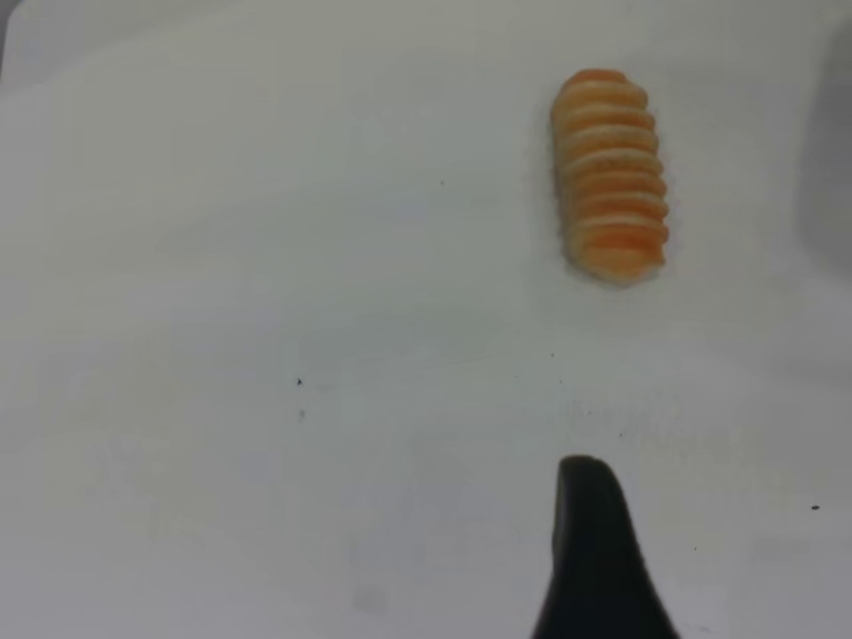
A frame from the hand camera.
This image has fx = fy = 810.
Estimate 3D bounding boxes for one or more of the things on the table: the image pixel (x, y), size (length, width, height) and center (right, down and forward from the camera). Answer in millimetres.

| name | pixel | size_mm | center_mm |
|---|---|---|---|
| orange ridged bread roll | [614, 209] | [141, 62, 40] | [114, -88, 514] |

